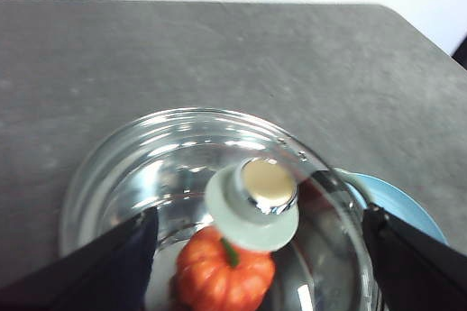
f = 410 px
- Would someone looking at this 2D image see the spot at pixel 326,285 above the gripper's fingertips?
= no
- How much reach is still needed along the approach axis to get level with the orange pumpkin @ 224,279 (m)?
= 0.144
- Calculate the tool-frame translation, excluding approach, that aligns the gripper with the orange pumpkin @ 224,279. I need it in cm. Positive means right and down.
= [-2.9, 14.5]
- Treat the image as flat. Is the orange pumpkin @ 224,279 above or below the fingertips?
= below
